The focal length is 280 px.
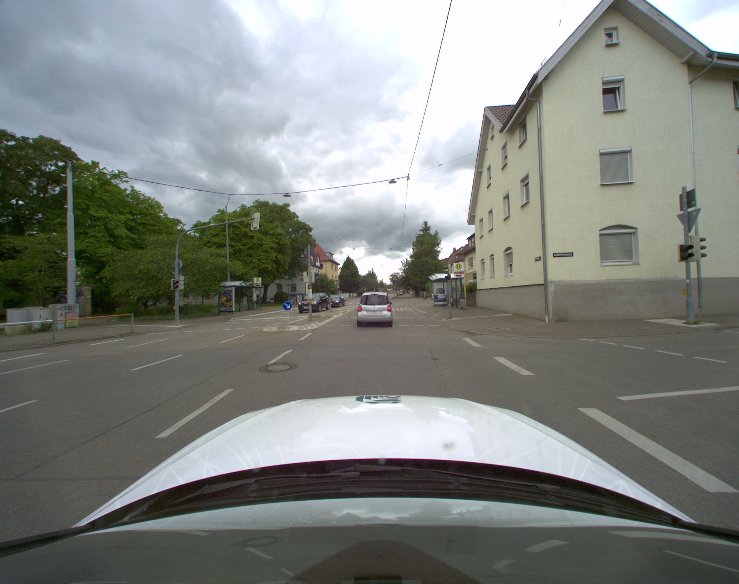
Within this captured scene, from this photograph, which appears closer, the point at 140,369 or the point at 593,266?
the point at 140,369

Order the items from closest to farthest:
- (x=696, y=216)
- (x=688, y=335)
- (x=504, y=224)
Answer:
1. (x=688, y=335)
2. (x=696, y=216)
3. (x=504, y=224)

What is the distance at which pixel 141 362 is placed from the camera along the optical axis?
7.01 m

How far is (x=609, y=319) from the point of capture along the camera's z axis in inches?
423

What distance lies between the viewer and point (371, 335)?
9.93 meters

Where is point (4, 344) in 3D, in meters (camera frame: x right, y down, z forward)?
(-15.44, 2.19, 12.02)

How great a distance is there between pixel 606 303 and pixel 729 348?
4.79m

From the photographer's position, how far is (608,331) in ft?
28.9

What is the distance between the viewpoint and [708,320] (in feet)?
30.6

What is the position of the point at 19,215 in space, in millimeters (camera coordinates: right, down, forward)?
(-28118, -6104, 22758)

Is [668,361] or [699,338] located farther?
[699,338]

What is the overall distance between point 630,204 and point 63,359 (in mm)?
19889

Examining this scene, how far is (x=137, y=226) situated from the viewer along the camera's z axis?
2951 centimetres

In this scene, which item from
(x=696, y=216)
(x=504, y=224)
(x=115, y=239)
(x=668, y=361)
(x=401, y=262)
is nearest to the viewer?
(x=668, y=361)

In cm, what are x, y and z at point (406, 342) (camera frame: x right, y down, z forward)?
(117, 155, 870)

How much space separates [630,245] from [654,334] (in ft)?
14.8

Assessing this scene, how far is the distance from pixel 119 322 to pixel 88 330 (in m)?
3.64

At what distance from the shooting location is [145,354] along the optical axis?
26.3 ft

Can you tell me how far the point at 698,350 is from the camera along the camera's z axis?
6201 mm

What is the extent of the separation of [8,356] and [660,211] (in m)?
24.0

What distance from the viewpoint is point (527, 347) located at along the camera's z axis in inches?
297

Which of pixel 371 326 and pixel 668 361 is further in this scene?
pixel 371 326

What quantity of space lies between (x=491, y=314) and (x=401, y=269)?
4517cm
